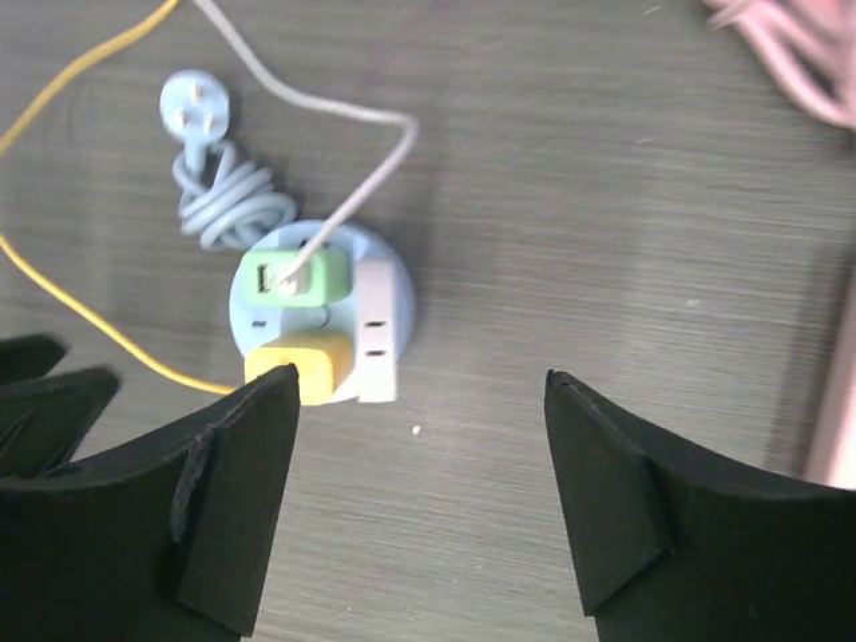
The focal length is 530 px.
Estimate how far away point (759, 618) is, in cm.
5.7
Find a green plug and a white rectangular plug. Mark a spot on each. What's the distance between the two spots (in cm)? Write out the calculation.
Green plug: pixel (328, 268), depth: about 25.4 cm
White rectangular plug: pixel (367, 361), depth: about 25.9 cm
Gap in the image plane: about 4.9 cm
Depth gap = 25.9 - 25.4 = 0.5 cm
Distance = sqrt(gap in the image plane^2 + depth gap^2) = sqrt(4.9^2 + 0.5^2) = 4.9 cm
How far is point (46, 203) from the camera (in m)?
0.324
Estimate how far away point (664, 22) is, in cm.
26.4
